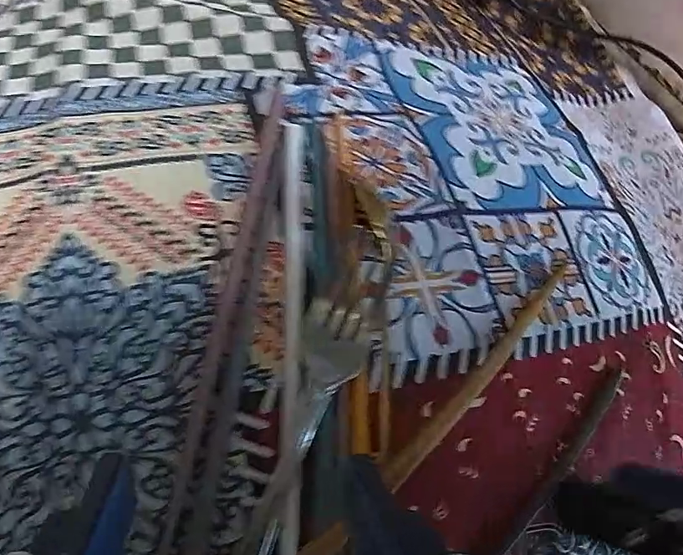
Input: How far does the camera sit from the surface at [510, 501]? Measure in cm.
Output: 18.0 cm
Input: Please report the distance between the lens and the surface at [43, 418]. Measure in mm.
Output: 144 mm
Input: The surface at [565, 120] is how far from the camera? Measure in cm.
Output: 32.1 cm
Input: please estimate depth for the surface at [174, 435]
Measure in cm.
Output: 15.6 cm
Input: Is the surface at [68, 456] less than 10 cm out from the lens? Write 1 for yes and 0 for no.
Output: 0
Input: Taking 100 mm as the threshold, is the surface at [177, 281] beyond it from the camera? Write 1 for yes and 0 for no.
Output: 1
